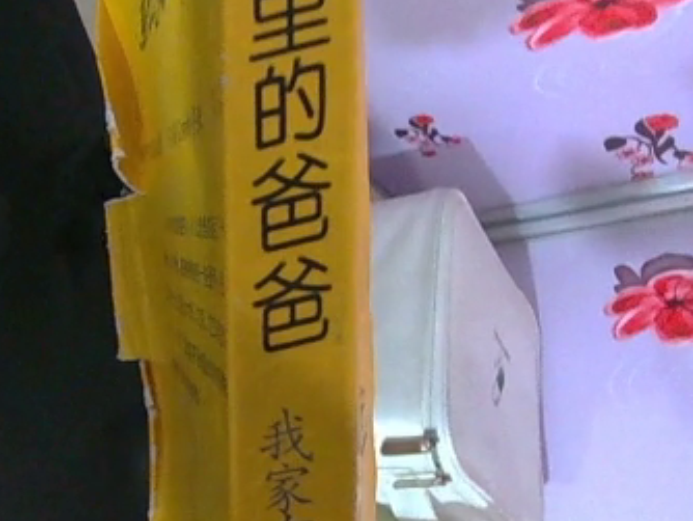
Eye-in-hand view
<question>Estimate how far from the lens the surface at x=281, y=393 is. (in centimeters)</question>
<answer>6.3</answer>
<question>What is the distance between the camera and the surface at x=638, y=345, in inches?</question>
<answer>29.9</answer>
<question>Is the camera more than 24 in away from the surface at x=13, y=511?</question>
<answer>No</answer>
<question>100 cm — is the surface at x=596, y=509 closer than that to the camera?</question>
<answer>Yes</answer>
